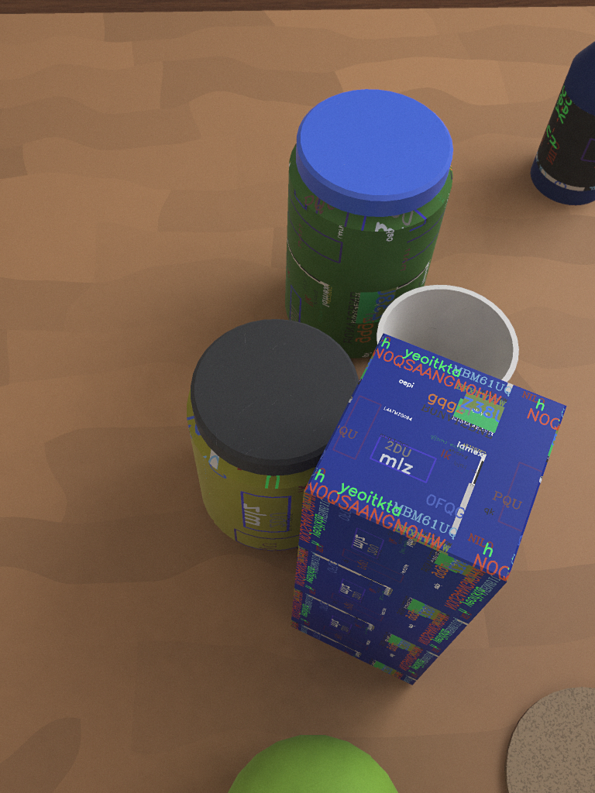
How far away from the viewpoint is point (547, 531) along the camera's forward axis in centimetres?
45.4

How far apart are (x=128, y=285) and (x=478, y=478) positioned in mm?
338

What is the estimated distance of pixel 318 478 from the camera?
10.25 inches

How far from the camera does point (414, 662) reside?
370 millimetres

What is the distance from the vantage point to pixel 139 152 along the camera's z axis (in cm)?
59.4

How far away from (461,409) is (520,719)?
21.2cm

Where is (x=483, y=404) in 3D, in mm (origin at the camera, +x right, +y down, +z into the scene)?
(66, 3, 276)

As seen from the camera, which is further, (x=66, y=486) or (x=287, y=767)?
(x=66, y=486)

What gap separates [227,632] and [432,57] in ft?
1.643

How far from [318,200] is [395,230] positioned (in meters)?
0.042

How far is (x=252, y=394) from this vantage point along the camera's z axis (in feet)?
1.185

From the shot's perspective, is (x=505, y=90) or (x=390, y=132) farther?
(x=505, y=90)

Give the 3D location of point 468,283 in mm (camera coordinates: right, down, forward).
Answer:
(118, -78, 542)

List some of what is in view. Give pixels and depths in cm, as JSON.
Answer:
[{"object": "jar", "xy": [265, 424], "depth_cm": 35.4}]

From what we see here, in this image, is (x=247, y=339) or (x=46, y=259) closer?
(x=247, y=339)

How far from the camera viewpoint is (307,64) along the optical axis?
25.61 inches

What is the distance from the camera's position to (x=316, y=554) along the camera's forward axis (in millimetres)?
305

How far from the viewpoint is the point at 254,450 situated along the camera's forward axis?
347 mm
